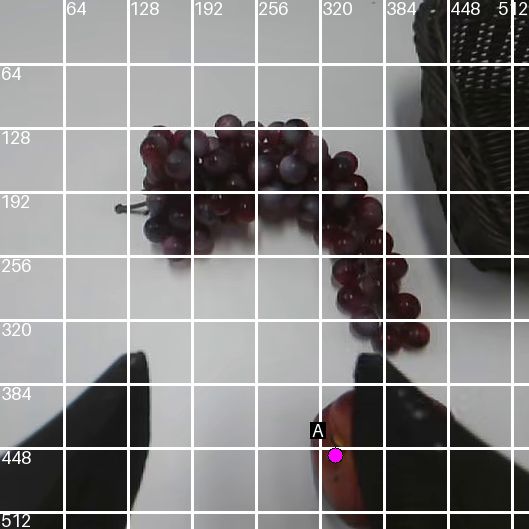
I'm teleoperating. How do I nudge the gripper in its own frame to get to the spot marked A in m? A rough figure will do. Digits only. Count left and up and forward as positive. [-0.05, -0.14, 0.14]
